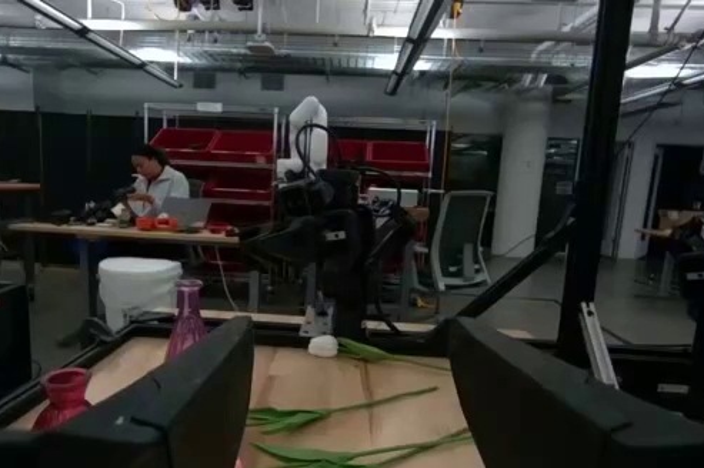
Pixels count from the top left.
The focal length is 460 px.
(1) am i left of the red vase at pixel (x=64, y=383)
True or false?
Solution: false
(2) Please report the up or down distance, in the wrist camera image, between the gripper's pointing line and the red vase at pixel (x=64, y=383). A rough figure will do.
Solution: You need 158 mm down.
